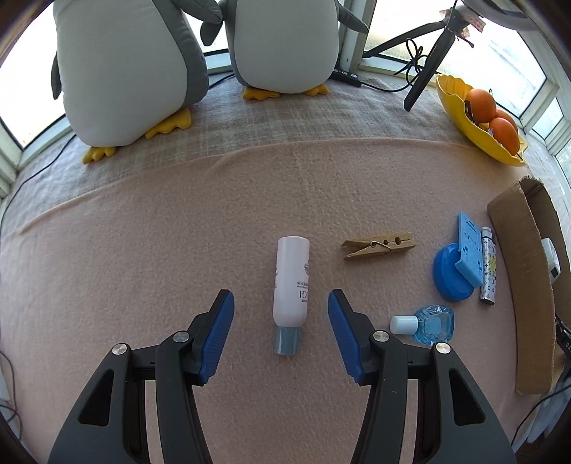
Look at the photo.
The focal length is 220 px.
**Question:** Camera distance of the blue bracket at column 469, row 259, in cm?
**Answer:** The depth is 13.0 centimeters.

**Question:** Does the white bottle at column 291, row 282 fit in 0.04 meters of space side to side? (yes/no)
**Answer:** yes

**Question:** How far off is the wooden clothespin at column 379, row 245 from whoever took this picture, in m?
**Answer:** Depth: 0.141 meters.

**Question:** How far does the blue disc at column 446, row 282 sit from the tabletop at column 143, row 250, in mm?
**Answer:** Close to 233 millimeters.

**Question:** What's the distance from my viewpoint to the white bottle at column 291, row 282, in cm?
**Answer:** The camera is 12.3 centimeters from the white bottle at column 291, row 282.

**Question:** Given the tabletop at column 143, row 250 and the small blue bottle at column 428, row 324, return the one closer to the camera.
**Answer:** The small blue bottle is closer to the camera.

